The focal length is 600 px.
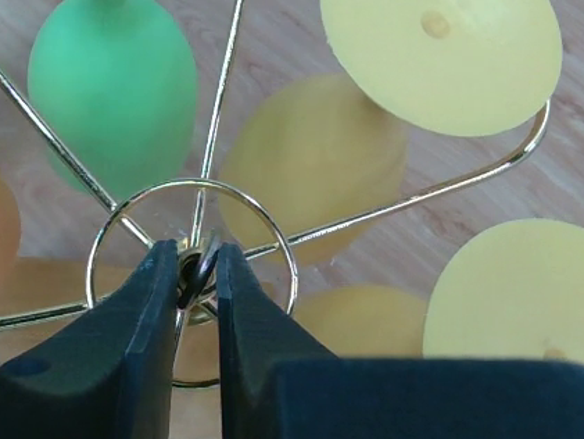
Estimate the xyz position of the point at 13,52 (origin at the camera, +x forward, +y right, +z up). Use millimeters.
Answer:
(489, -244, 146)

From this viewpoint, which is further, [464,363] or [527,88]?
[527,88]

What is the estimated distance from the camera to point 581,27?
2.119 feet

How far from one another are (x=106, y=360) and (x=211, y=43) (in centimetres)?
49.7

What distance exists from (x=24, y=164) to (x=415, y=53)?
0.390m

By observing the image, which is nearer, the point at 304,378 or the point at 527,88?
the point at 304,378

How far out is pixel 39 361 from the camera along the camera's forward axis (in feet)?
0.245

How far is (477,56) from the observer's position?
181 millimetres

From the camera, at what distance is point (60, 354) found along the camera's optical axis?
78mm

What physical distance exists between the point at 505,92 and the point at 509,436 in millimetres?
164

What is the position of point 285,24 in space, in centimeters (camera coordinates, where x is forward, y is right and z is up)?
(56.1, -0.8, 18.6)

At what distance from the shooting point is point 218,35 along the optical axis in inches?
21.34

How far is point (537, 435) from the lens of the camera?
3.4 cm

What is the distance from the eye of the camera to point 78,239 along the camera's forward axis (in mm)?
466

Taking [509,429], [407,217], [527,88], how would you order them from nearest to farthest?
[509,429] → [527,88] → [407,217]

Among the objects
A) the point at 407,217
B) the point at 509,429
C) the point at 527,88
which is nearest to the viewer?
the point at 509,429

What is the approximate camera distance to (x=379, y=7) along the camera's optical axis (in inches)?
6.88

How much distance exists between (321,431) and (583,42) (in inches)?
27.74

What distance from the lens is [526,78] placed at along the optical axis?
0.606 ft

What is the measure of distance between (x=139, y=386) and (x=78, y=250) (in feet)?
1.364

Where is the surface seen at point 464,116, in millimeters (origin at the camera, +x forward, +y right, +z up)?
(175, 48, 30)

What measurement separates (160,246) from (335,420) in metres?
0.111
